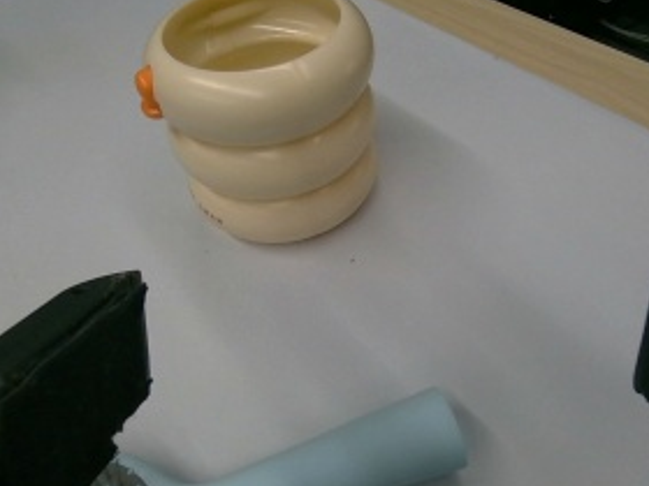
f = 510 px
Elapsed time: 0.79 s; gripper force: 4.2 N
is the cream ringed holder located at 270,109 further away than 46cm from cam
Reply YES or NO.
NO
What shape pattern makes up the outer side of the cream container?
Stacked rounded rings
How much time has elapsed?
The elapsed time is 0.79 s.
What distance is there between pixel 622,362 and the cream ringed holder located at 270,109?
18.1cm
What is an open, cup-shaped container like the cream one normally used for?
Holding small items
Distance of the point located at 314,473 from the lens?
17.9cm
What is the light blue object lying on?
A white tabletop
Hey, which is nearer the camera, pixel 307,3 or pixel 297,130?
pixel 297,130
